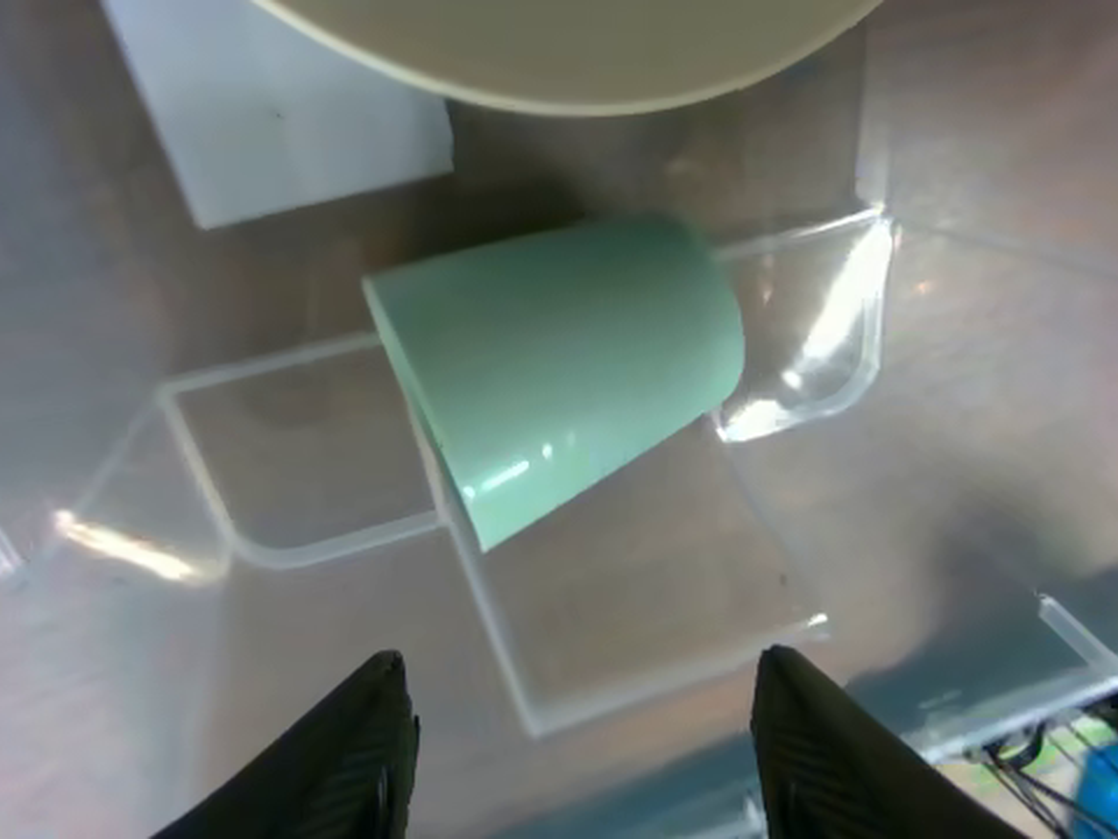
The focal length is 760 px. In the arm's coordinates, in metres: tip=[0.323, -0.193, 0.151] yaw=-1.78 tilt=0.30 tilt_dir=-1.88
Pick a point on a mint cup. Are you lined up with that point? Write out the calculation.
Mint cup: at (560, 334)
Where the gripper would land: (470, 383)
Gap right in the picture ≈ 0.023 m
Gap up in the picture ≈ 0.006 m
Picture right, in the arm's axes = (cos(yaw), sin(yaw)) = (cos(-1.78), sin(-1.78)) = (-0.208, -0.978)
Picture up, in the arm's axes = (-sin(yaw), cos(yaw)) = (0.978, -0.208)
Move = gap right × picture right + gap up × picture up = 0.023 × (-0.208, -0.978) + 0.006 × (0.978, -0.208) = (0.001, -0.024) m
Target = tip + move = (0.323, -0.193) + (0.001, -0.024) = (0.324, -0.217) m
Length of the move = √(0.001² + (-0.024)²) = 0.024 m
Lined up (within 0.02 m)? 0.024 ≥ 0.02, so no
